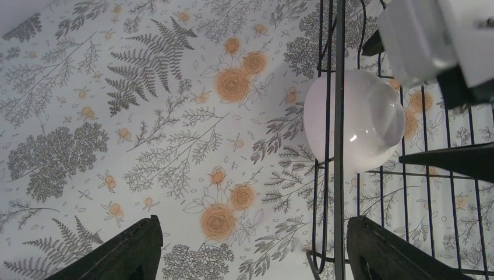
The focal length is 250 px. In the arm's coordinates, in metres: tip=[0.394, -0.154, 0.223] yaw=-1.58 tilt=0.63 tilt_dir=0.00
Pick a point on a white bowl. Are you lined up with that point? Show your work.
White bowl: pixel (374, 112)
Where the gripper would land if lowered vertically: (253, 201)
Offset right in the picture ≈ 0.107 m
Offset up in the picture ≈ 0.080 m
Picture right, in the arm's axes = (cos(yaw), sin(yaw)) = (cos(-1.58), sin(-1.58)) = (-0.009, -1.000)
Picture up, in the arm's axes = (-sin(yaw), cos(yaw)) = (1.000, -0.009)
Move = offset right × picture right + offset up × picture up = 0.107 × (-0.009, -1.000) + 0.080 × (1.000, -0.009) = (0.079, -0.108) m
Target = tip + move = (0.394, -0.154) + (0.079, -0.108) = (0.473, -0.262) m
Length of the move = √(0.079² + (-0.108)²) = 0.134 m
Lined up (within 0.02 m)? 0.134 ≥ 0.02, so no
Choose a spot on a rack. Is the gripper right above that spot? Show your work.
Rack: pixel (338, 251)
Where the gripper would land if lowered vertically: (253, 201)
Offset right in the picture ≈ 0.052 m
Offset up in the picture ≈ -0.023 m
Picture right, in the arm's axes = (cos(yaw), sin(yaw)) = (cos(-1.58), sin(-1.58)) = (-0.009, -1.000)
Picture up, in the arm's axes = (-sin(yaw), cos(yaw)) = (1.000, -0.009)
Move = offset right × picture right + offset up × picture up = 0.052 × (-0.009, -1.000) + (-0.023) × (1.000, -0.009) = (-0.023, -0.052) m
Target = tip + move = (0.394, -0.154) + (-0.023, -0.052) = (0.371, -0.206) m
Length of the move = √((-0.023)² + (-0.052)²) = 0.057 m
Lined up (within 0.02 m)? 0.057 ≥ 0.02, so no
